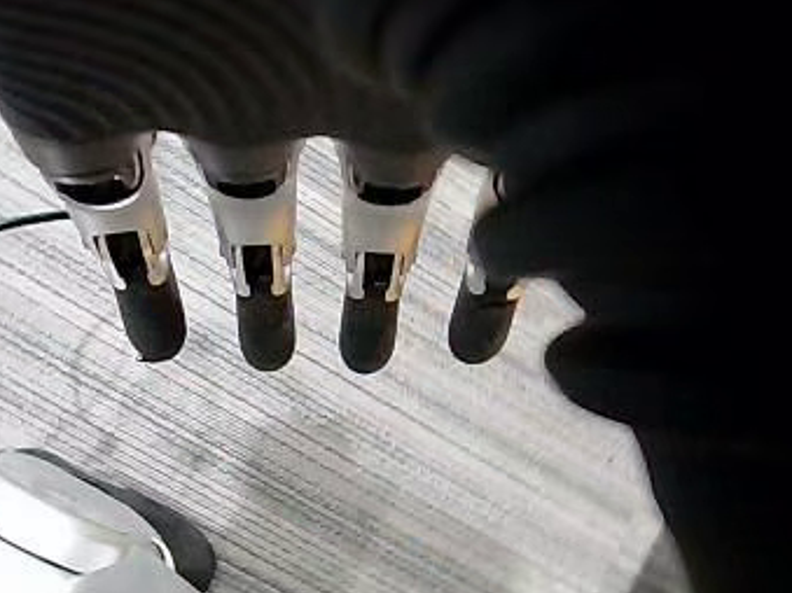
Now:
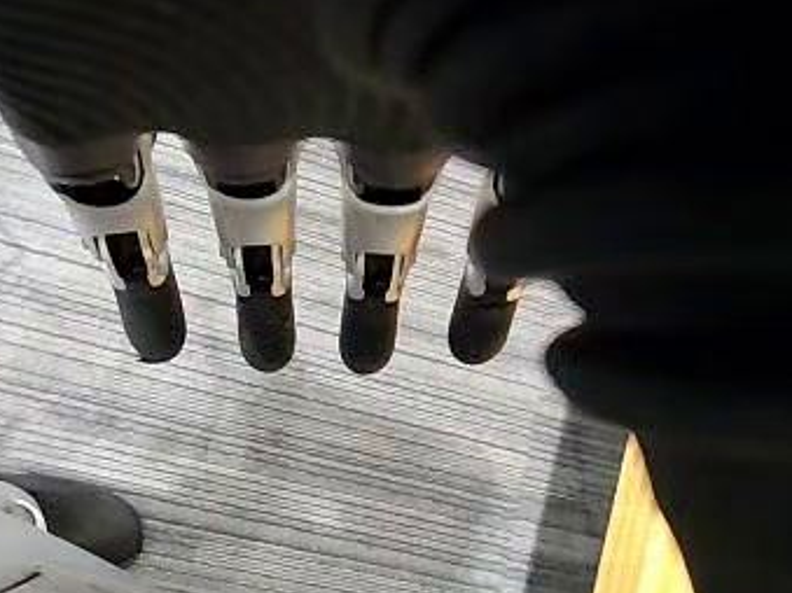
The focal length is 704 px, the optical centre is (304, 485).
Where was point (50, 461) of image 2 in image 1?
[153, 483]
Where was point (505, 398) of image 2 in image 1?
[588, 540]
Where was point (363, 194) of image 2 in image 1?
on the gripper
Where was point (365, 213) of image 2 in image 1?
on the gripper
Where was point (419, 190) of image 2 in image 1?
on the gripper
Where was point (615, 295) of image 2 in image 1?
on the gripper
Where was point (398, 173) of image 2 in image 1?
on the gripper
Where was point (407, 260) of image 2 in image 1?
on the gripper
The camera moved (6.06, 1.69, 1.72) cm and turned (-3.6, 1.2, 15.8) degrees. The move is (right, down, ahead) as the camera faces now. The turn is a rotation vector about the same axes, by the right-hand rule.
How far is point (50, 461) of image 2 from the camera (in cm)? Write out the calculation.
In image 1: (153, 483)
Lens distortion: small
Without the rotation = (153, 483) rotated by (3.6, -1.2, -15.8) degrees = (137, 483)
Parallax in x = 137 − 50 = 87 px
Pixels from centre = 137 − 304 = -167 px
Depth = (focal length × move right − pixels from centre × move ahead) / parallax = (704 × 6.06 − (-167) × 1.72) / 87 = (4266.24 − (-287.24)) / 87 = 4553.48 / 87 = 52.3 cm
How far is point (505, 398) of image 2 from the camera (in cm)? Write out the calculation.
In image 1: (588, 540)
Lens distortion: small
Without the rotation = (588, 540) rotated by (3.6, -1.2, -15.8) degrees = (569, 419)
Parallax in x = 569 − 505 = 64 px
Pixels from centre = 569 − 304 = 265 px
Depth = (focal length × move right − pixels from centre × move ahead) / parallax = (704 × 6.06 − 265 × 1.72) / 64 = (4266.24 − 455.8) / 64 = 3810.44 / 64 = 59.5 cm
